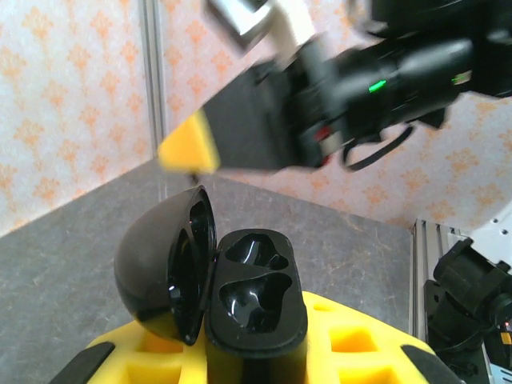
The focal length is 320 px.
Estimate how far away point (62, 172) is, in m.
0.693
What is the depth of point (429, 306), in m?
0.498
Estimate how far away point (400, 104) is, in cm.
19.9
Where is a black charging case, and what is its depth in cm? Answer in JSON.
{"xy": [180, 280], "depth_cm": 6.1}
